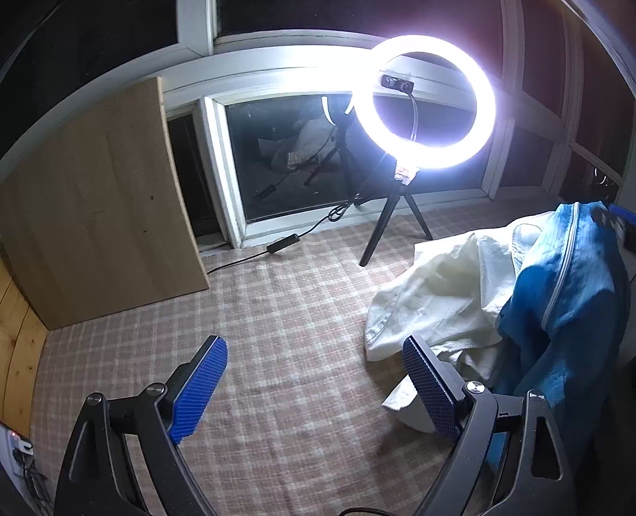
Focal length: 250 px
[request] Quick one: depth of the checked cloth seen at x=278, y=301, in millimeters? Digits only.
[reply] 420
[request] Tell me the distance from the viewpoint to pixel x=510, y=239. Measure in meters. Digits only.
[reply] 0.249
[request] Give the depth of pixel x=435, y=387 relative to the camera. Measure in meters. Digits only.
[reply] 0.073
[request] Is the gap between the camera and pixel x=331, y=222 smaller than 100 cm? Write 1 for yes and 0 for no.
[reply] 1
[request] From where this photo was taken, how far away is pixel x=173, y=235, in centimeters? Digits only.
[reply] 36.3
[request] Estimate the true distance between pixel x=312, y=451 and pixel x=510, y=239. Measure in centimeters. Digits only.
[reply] 37.6
